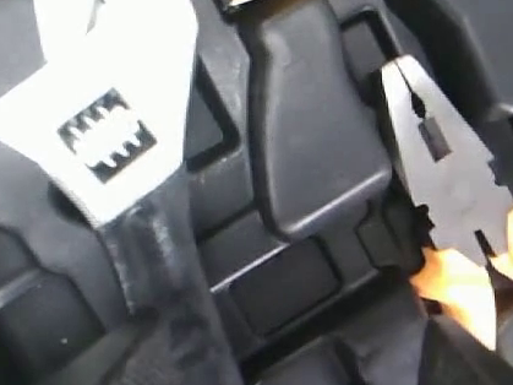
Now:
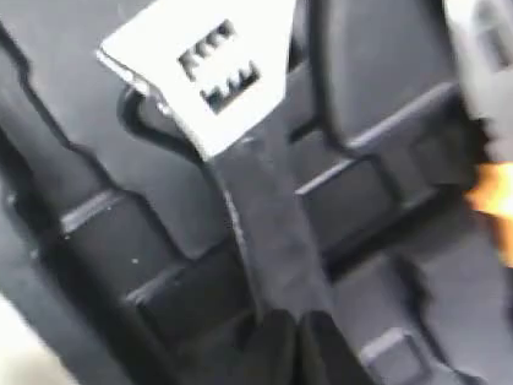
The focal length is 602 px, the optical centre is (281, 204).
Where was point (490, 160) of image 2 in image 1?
[433, 245]
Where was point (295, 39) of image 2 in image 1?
[232, 126]
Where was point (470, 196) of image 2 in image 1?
[414, 280]
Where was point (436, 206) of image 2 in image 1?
[376, 290]
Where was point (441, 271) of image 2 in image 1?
[379, 357]
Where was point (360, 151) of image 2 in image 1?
[297, 235]
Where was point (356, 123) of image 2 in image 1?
[293, 207]
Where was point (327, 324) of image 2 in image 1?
on the gripper
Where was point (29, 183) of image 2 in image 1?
out of view
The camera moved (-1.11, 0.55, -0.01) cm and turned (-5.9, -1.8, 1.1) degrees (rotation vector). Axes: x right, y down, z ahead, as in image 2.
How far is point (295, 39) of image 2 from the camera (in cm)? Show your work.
Same point in image 1: (232, 126)
Lens distortion: small
Corrected for the turn = (232, 126) rotated by (5.9, 1.8, -1.1) degrees = (248, 63)
Parallax in x = 248 - 295 = -47 px
Pixels from centre = 248 - 281 = -33 px
Depth = (focal length × move right - pixels from centre × move ahead) / parallax = (602 × (-1.11) - (-33) × (-0.01)) / (-47) = (-668.22 - 0.33) / (-47) = -668.55 / (-47) = 14.2 cm
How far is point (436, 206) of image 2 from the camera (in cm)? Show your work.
Same point in image 1: (376, 290)
Lens distortion: small
Corrected for the turn = (376, 290) rotated by (5.9, 1.8, -1.1) degrees = (396, 226)
Parallax in x = 396 - 436 = -40 px
Pixels from centre = 396 - 281 = 115 px
Depth = (focal length × move right - pixels from centre × move ahead) / parallax = (602 × (-1.11) - 115 × (-0.01)) / (-40) = (-668.22 - (-1.15)) / (-40) = -667.07 / (-40) = 16.7 cm
